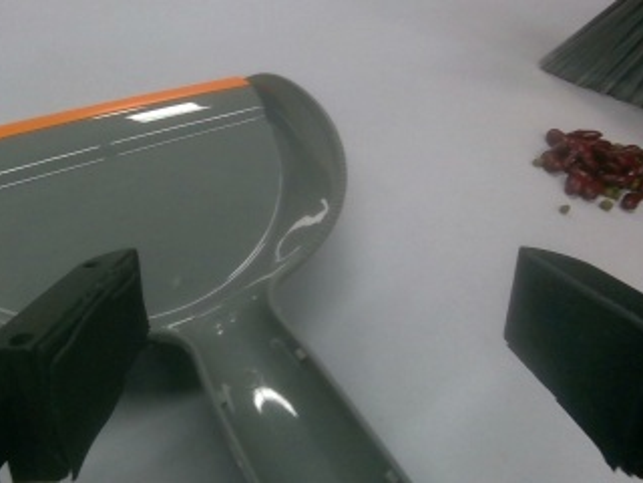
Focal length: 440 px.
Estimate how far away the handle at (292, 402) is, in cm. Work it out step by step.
True span ≈ 3.6 cm
Endpoints: (234, 449), (325, 376)
Span in the image = √((325 − 234)² + (449 − 376)²) = 117 px
Distance = focal length × true span ÷ span in the image = 440 × 3.6 ÷ 117 = 13.5 cm
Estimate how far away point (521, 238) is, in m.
0.195
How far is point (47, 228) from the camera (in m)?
0.166
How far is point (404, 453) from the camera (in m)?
0.131
